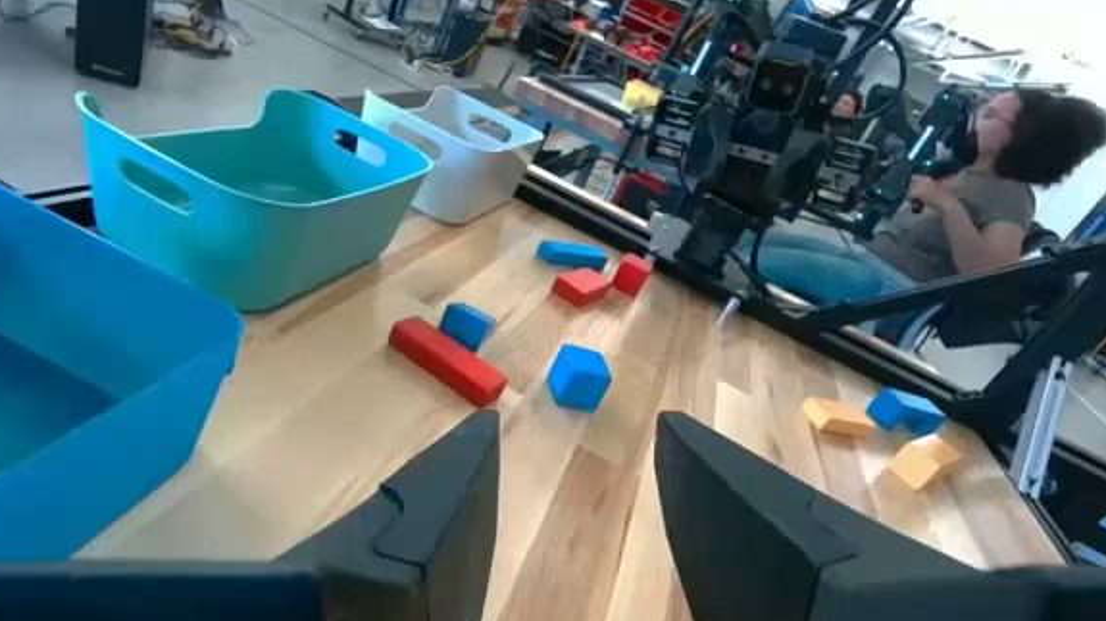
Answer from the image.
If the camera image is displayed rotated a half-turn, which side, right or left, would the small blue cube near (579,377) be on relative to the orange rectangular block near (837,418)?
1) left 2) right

2

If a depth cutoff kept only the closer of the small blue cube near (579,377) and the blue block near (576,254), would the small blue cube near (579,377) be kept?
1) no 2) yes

2

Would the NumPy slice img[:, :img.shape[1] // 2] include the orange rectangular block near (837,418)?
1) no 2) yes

1

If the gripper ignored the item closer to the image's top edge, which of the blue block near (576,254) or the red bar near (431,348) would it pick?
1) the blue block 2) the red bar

2

